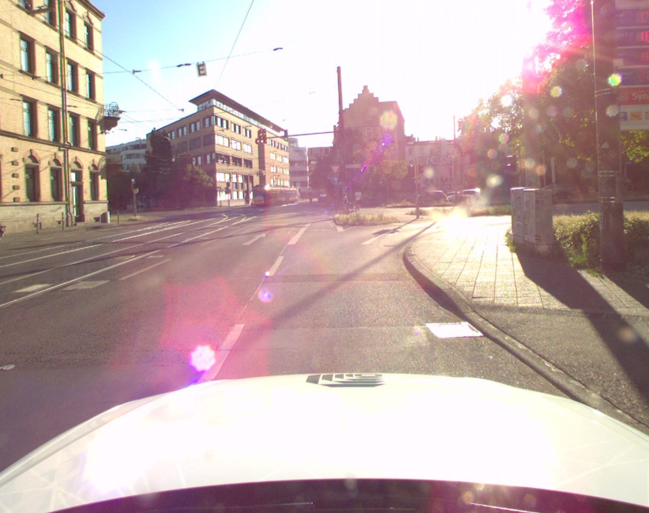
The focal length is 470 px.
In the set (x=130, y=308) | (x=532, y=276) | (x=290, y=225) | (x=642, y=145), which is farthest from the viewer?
(x=290, y=225)

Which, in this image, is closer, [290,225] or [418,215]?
[290,225]

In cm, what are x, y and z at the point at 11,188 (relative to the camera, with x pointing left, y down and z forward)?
(1569, -346, 2371)

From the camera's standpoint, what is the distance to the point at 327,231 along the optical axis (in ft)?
65.2

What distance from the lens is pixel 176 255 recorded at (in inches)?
502

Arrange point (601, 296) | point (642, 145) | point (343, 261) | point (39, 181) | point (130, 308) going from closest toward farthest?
point (601, 296) → point (130, 308) → point (343, 261) → point (642, 145) → point (39, 181)

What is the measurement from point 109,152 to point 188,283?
3012cm

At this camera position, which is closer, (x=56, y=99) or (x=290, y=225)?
(x=290, y=225)

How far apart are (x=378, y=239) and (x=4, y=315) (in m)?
11.2

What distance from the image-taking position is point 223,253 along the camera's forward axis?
12.9m

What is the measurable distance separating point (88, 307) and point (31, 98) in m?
24.1

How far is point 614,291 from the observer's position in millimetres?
6113

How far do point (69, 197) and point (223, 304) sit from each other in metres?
27.1

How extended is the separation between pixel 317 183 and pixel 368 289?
63.0 m

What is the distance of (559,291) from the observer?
636cm

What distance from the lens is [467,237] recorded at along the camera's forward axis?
14.2 m

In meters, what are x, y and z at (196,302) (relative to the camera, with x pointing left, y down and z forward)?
(1.88, 0.64, 7.12)

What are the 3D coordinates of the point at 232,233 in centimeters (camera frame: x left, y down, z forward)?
(397, -107, 2048)

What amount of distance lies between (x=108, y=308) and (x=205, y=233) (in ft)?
47.3

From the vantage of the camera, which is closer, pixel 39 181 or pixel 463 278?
pixel 463 278

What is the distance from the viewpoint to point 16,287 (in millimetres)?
8914

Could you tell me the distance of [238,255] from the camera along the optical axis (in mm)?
12574

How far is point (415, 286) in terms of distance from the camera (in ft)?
26.6
